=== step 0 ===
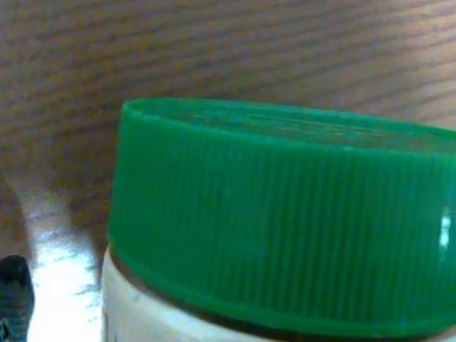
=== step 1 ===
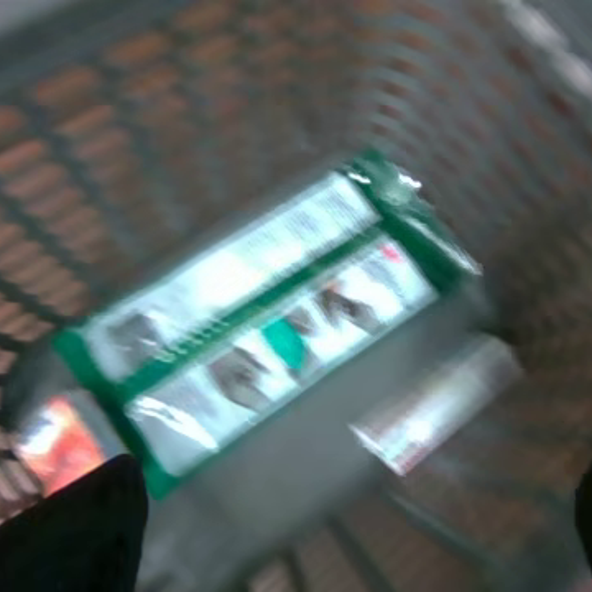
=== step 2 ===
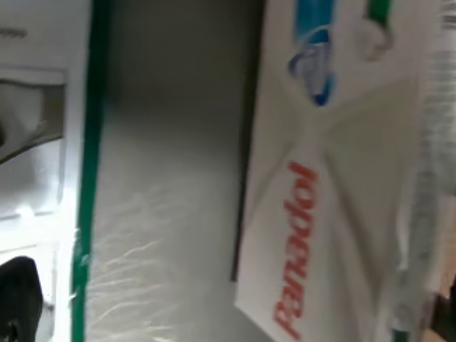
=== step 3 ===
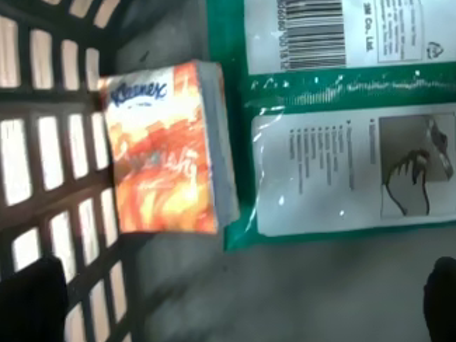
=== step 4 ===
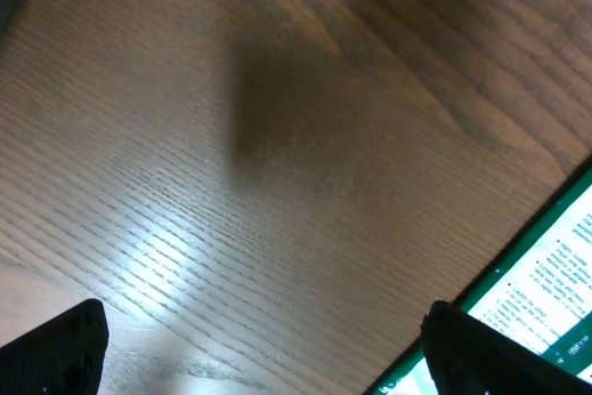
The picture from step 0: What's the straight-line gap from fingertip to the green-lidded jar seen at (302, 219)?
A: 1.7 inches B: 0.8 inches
A: 1.7 inches
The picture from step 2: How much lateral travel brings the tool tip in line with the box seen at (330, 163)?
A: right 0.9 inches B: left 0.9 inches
A: right 0.9 inches
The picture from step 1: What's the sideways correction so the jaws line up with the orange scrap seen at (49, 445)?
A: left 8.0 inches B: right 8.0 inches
A: left 8.0 inches
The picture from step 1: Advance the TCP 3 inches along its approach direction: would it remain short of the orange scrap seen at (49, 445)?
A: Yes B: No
A: Yes
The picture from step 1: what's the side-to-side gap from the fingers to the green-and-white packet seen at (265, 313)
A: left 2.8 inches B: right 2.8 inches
A: left 2.8 inches
